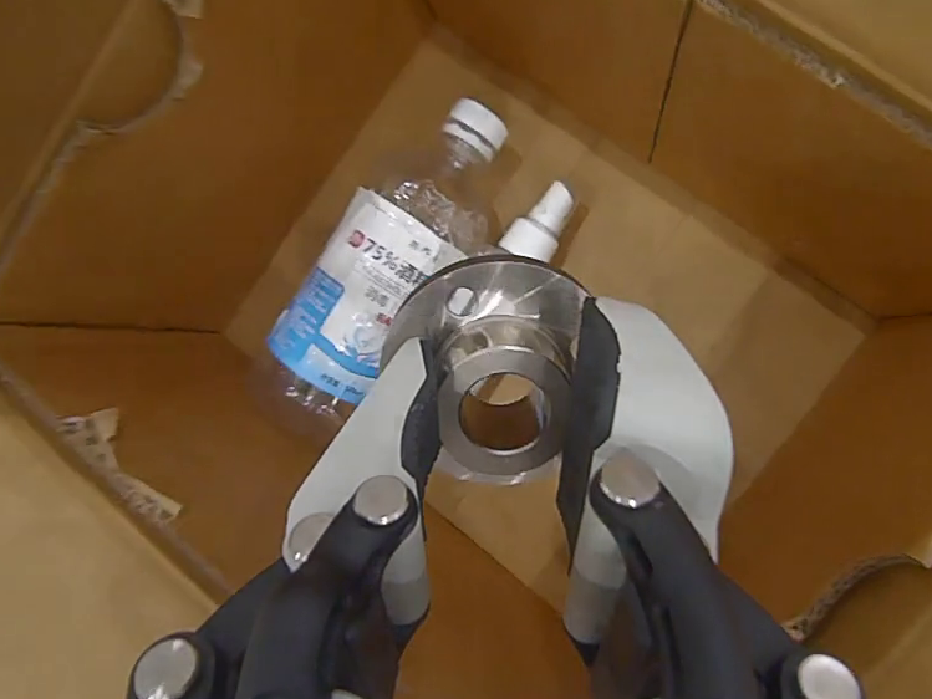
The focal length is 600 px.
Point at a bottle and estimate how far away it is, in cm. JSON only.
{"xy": [419, 218], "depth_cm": 27.2}
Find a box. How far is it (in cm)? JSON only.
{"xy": [885, 86], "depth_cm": 14.6}
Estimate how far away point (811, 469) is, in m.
0.251
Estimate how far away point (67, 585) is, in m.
0.178
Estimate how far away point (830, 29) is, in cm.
14.6
